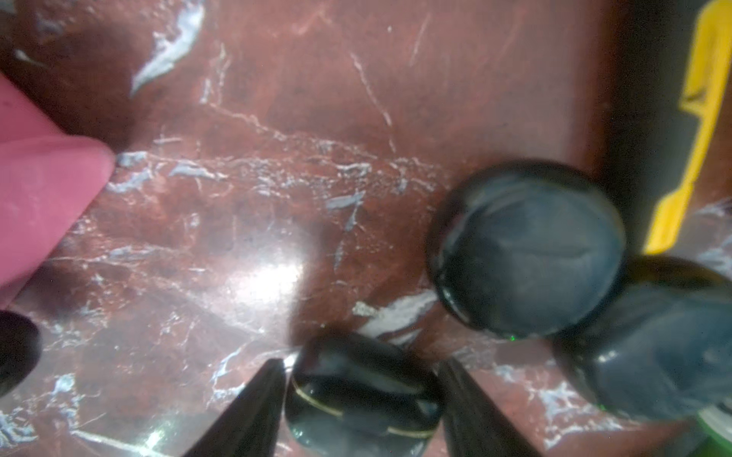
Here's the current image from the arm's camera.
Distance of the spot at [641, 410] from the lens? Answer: 7.5 centimeters
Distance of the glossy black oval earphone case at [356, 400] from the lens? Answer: 8.3 centimeters
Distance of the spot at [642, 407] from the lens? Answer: 7.5 centimeters
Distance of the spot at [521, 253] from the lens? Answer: 6.4 centimeters
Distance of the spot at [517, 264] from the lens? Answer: 6.5 centimeters
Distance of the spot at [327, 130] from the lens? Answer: 7.9 centimeters
